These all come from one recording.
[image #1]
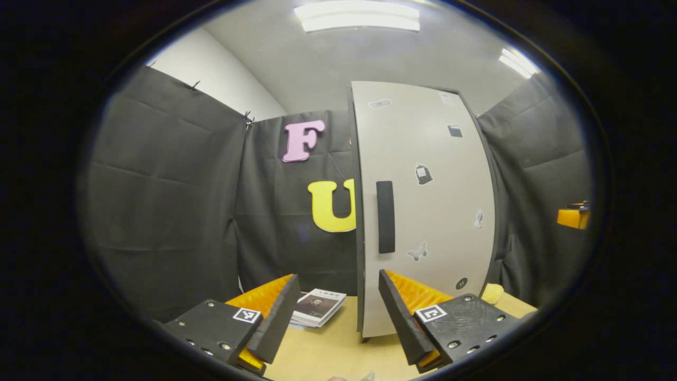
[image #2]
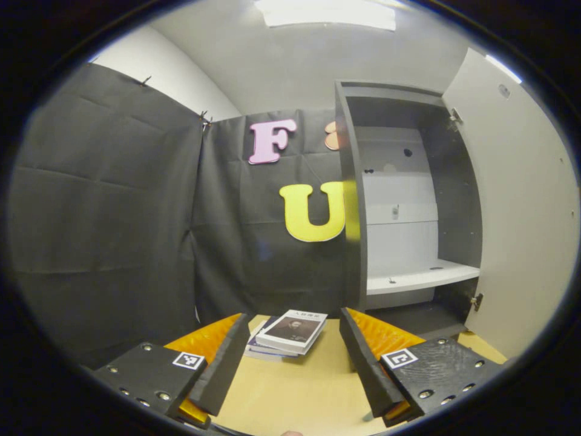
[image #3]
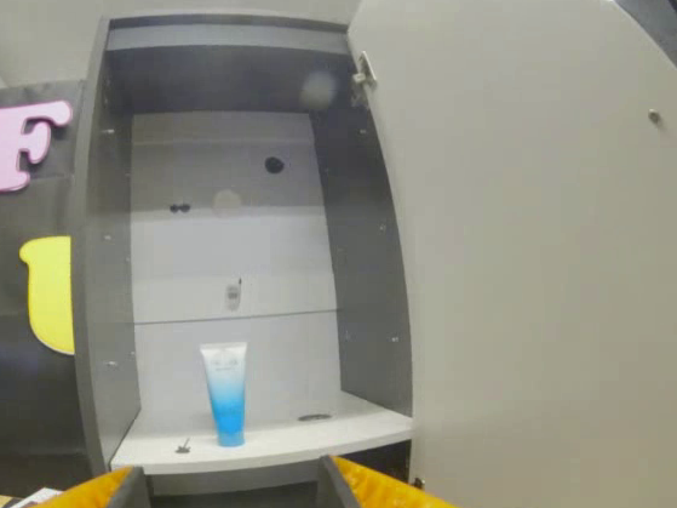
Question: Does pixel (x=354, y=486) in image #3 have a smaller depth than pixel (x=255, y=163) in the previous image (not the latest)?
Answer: Yes.

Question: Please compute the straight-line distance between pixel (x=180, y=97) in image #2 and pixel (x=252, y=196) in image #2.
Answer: Roughly 1.391 m.

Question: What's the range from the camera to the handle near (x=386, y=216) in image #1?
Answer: Roughly 0.364 m.

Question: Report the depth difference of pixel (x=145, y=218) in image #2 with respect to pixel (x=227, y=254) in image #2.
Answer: Roughly -0.287 m.

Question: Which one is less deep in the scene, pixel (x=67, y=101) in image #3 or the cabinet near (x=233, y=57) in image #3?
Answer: The cabinet near (x=233, y=57) in image #3.

